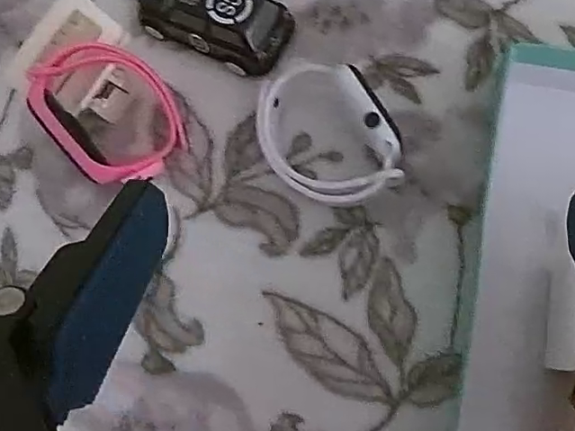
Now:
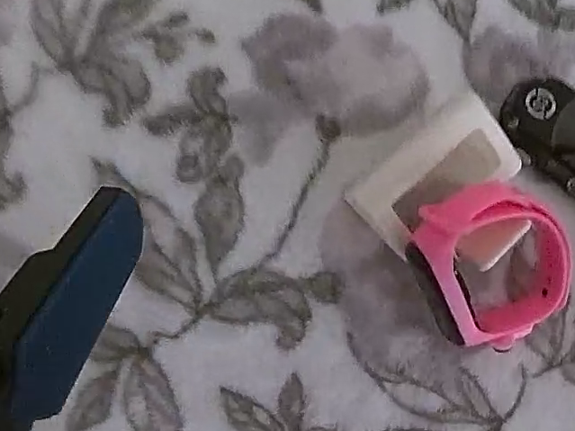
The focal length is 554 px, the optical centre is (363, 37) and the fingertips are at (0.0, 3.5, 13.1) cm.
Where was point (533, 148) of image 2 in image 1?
[155, 21]
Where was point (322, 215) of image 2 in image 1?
[20, 108]
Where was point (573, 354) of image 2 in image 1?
[225, 196]
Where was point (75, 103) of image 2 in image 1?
out of view
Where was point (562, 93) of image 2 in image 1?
out of view
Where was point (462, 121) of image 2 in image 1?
[65, 6]
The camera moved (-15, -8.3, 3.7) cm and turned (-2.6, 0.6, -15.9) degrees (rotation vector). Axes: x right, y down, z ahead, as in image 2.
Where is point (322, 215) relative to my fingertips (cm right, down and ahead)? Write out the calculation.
Match in image 1: (20, 108)
Lens distortion: too large to triangulate
Depth by eye ≈ 18.2 cm
Right of the camera ≈ -1.4 cm
Down from the camera ≈ 6.1 cm
From the fingertips = (right, down, depth) - fingertips = (-1.4, 6.1, 18.2) - (0.0, 3.5, 13.1) = (-1.4, 2.6, 5.1) cm
Between the fingers? no
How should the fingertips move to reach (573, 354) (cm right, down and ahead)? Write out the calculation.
Match in image 1: (225, 196)
Lens distortion: too large to triangulate
Depth by eye ≈ 17.3 cm
Right of the camera ≈ 7.9 cm
Down from the camera ≈ 11.9 cm
From the fingertips = (right, down, depth) - fingertips = (7.9, 11.9, 17.3) - (0.0, 3.5, 13.1) = (7.9, 8.4, 4.2) cm
Between the fingers? no
